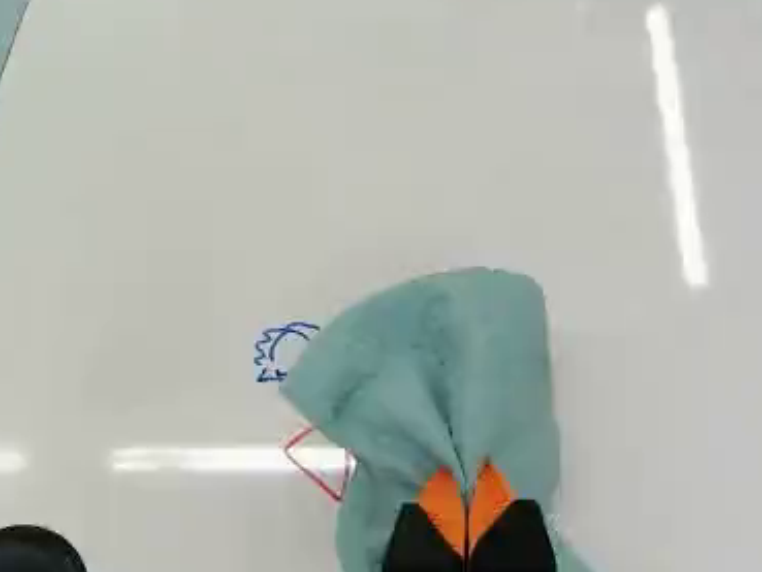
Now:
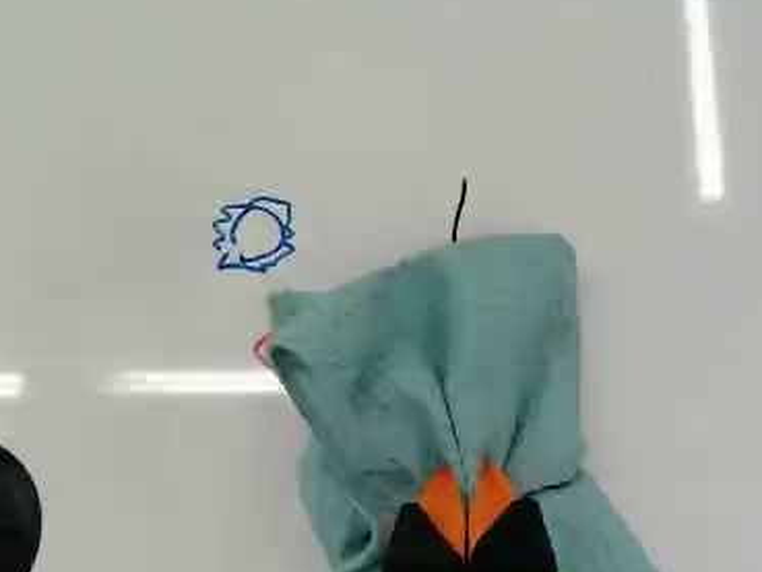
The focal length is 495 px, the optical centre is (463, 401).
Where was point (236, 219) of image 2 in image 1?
[275, 340]
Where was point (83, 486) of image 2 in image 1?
[129, 570]
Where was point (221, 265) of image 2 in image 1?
[261, 378]
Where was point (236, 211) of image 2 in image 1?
[275, 334]
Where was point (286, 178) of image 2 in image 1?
[317, 306]
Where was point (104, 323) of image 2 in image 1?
[157, 426]
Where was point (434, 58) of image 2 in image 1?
[440, 212]
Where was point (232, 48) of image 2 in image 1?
[276, 202]
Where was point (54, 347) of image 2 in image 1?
[113, 447]
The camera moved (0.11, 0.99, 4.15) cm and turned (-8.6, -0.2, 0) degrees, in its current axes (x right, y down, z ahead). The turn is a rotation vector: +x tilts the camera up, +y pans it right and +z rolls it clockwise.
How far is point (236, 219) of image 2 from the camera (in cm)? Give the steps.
Match in image 1: (275, 340)
Lens distortion: small
Corrected for the turn = (275, 340) rotated by (8.6, 0.2, 0) degrees = (271, 263)
Disparity in y = 263 - 219 = 44 px
Pixels from centre = 263 - 401 = -138 px
Depth = (focal length · move down - pixels from centre · move ahead) / disparity = (495 · 0.99 - (-138) · 4.15) / 44 = (490.05 - (-572.7)) / 44 = 1062.75 / 44 = 24.2 cm
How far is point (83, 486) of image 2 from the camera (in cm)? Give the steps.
Match in image 1: (129, 570)
Lens distortion: small
Corrected for the turn = (129, 570) rotated by (8.6, 0.2, 0) degrees = (144, 490)
Disparity in x = 144 - 83 = 61 px
Pixels from centre = 144 - 463 = -319 px
Depth = (focal length · move right - pixels from centre · move ahead) / disparity = (495 · 0.11 - (-319) · 4.15) / 61 = (54.45 - (-1323.85)) / 61 = 1378.3 / 61 = 22.6 cm
